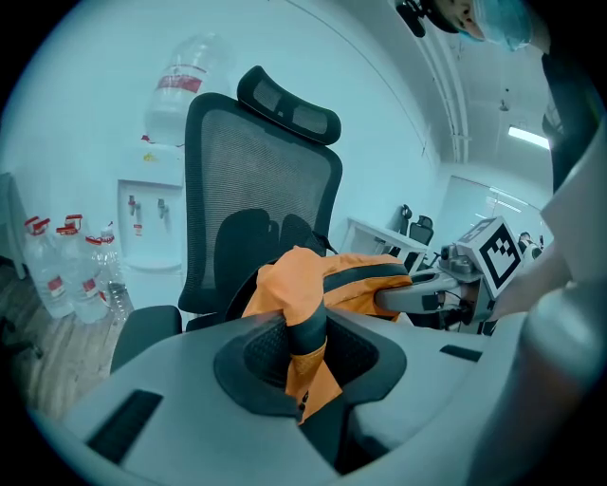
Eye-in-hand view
What's the range from the camera to the spot at pixel 282,193 in cm? Answer in a sentence.
The camera's distance to the spot at pixel 282,193 comes out to 40.2cm.
Guess how far the spot at pixel 306,332 is from the lens. Answer in cm. Answer in a sentence.
From the lens, the spot at pixel 306,332 is about 8.2cm away.
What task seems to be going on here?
Grippers seem to be handling an orange and dark piece of fabric, possibly a garment, at an office chair.
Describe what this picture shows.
A wide-angle view from a gripper shows orange and dark fabric in front of a black office chair, with large water bottles and a water dispenser by the wall to the left and a person in a face mask at the upper right.
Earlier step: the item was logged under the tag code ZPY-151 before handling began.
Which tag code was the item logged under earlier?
The item was logged under the tag code ZPY-151.
What is the distance between the camera and the spot at pixel 253,109 in cm? Answer in a sentence.
From the lens, the spot at pixel 253,109 is about 28.9cm away.
distance camera the spot at pixel 434,231
Answer in cm. Answer in a sentence.
From the lens, the spot at pixel 434,231 is about 243.5cm away.
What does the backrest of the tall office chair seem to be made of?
Black mesh with a dark frame
